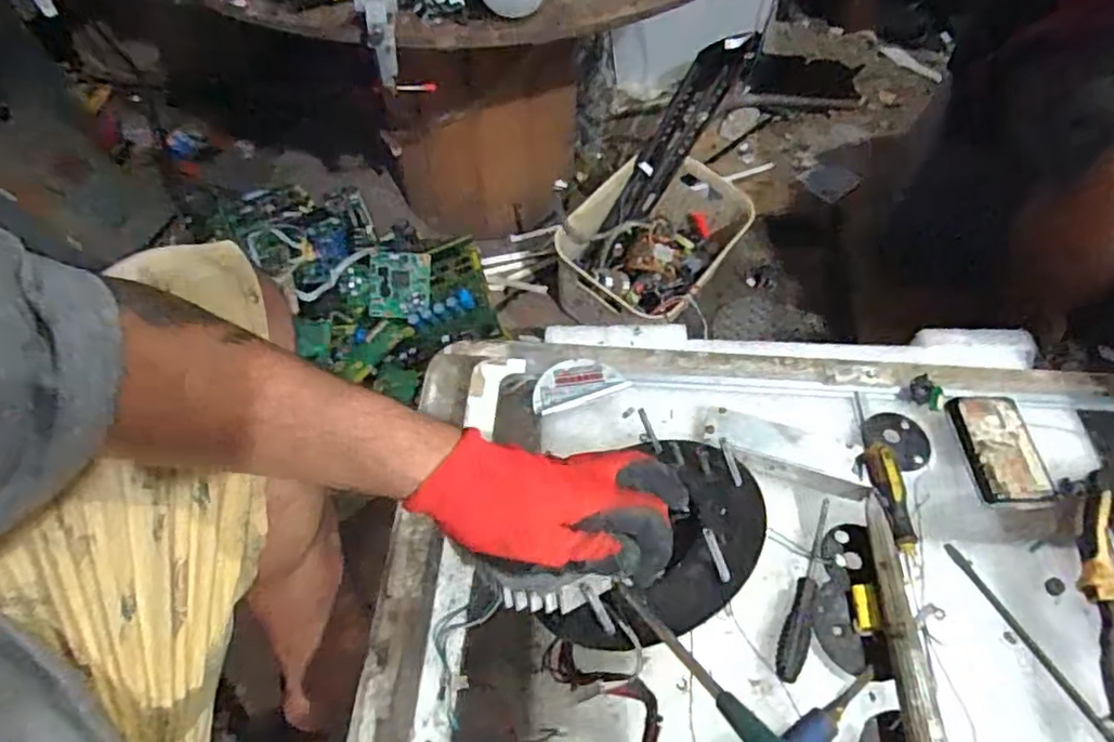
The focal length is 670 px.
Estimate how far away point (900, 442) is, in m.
0.570
